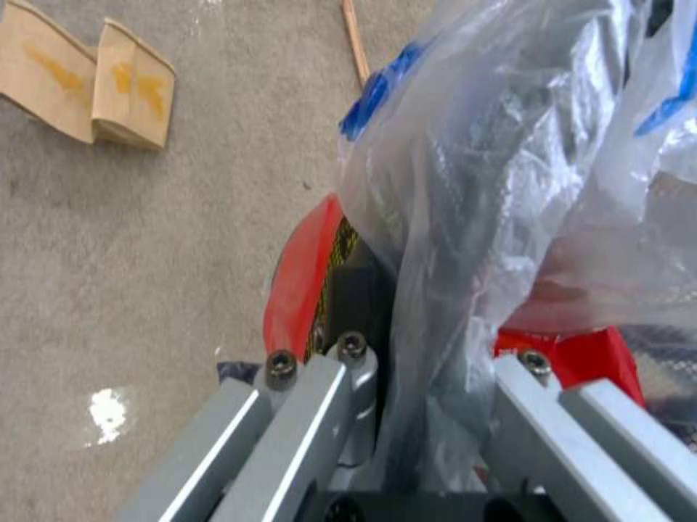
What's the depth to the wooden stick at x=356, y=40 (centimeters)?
55.7 cm
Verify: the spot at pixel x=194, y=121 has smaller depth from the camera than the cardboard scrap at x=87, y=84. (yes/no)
no
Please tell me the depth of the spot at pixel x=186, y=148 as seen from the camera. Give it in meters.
0.459 m
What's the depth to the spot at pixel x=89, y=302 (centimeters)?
40.9 cm
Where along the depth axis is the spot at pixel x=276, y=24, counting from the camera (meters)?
0.516 m
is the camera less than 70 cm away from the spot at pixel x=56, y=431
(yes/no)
yes
